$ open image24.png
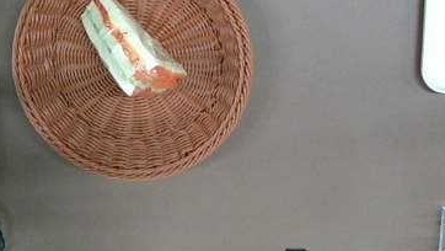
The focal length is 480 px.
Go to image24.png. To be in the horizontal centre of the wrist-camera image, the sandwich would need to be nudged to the right.
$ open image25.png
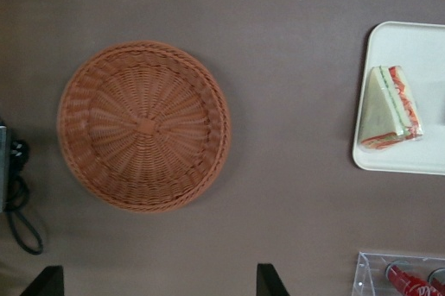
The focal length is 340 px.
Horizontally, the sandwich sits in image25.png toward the right.
